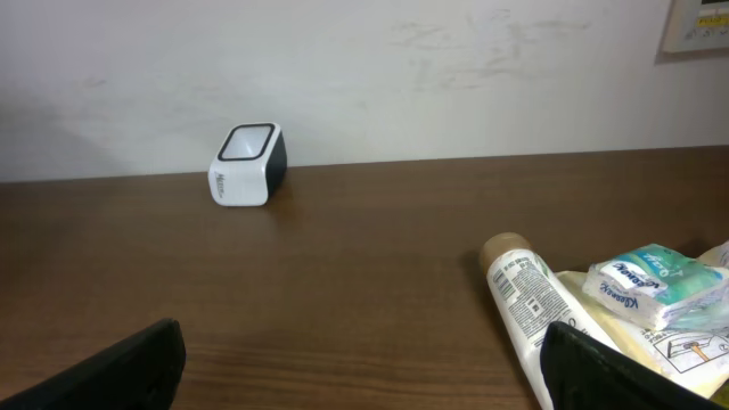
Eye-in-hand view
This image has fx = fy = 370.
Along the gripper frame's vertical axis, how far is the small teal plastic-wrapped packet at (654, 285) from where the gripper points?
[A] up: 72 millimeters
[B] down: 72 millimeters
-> B
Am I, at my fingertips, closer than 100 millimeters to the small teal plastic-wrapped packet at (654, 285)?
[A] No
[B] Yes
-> A
